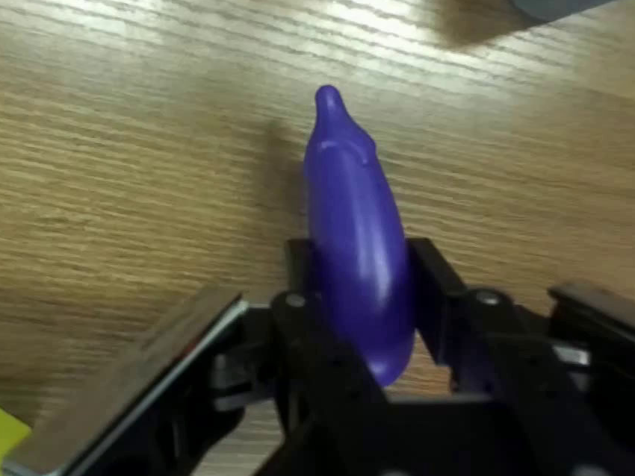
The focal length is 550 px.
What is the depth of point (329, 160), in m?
0.166
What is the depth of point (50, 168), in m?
0.195
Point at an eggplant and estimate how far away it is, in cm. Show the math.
Location: (357, 226)
Edges: (313, 244), (402, 226)
Span in the image = √((402 - 313)² + (244 - 226)²) = 91 px
Physical span ≈ 2.6 cm
Depth = focal length · physical span / span in the image = 550 · 2.6 / 91 = 15.7 cm
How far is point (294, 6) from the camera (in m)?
0.203
